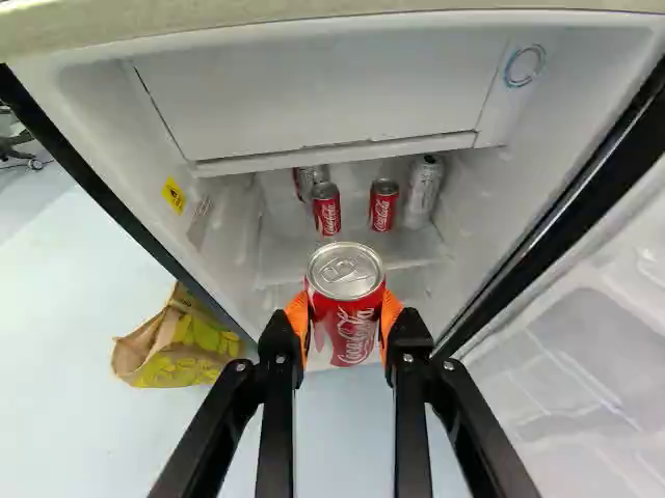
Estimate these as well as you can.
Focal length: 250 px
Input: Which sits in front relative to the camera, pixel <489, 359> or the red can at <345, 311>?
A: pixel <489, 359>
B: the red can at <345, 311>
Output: B: the red can at <345, 311>
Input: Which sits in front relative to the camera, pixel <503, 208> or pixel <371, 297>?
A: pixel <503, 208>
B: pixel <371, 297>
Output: B: pixel <371, 297>
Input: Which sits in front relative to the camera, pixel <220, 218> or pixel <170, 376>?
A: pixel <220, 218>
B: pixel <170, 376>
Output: A: pixel <220, 218>
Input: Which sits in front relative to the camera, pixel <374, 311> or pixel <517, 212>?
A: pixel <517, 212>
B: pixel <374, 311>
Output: B: pixel <374, 311>
